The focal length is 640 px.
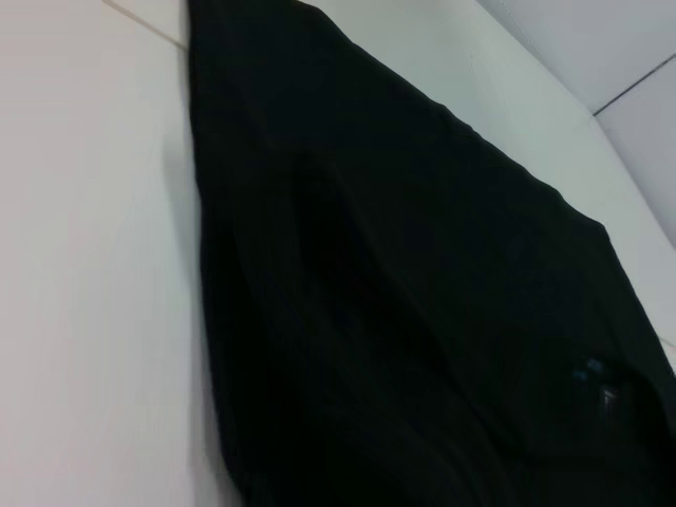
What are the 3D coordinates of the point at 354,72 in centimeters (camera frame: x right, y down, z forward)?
(1.6, -12.7, 44.2)

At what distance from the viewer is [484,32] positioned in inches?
33.96

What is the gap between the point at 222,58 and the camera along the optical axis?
1.054 ft

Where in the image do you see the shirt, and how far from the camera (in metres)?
(400, 316), 0.300 metres

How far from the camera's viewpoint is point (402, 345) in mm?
292

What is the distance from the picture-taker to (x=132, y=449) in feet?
0.576

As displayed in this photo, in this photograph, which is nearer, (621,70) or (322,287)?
(322,287)

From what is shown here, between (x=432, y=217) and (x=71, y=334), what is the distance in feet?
0.858

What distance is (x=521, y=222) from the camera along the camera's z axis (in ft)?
1.696

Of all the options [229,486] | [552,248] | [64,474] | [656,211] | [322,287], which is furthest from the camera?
[656,211]

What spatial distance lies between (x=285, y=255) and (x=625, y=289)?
456mm

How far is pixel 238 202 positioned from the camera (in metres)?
0.260

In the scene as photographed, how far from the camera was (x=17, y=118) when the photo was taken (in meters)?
0.213

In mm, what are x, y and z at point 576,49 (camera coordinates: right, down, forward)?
(392, -334, 1039)

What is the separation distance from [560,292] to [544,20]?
671 mm

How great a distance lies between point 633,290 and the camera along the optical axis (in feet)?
2.041

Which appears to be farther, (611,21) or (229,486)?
(611,21)

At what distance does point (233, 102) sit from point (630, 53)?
36.93 inches
